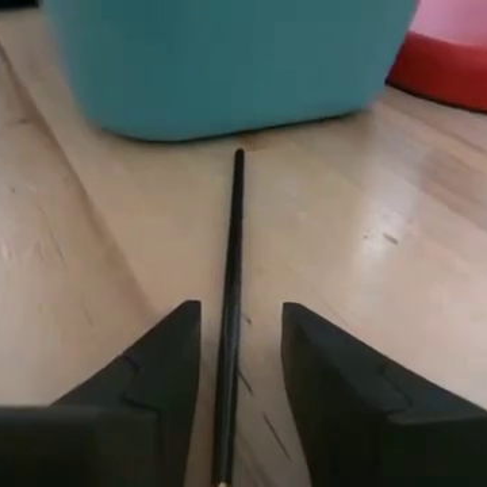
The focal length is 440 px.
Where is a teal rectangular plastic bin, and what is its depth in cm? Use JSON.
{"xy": [230, 61], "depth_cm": 18.4}
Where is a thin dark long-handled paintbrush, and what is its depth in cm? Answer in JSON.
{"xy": [232, 271], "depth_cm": 14.1}
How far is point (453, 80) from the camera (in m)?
0.244
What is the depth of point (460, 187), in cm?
18.5
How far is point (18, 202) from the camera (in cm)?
17.4
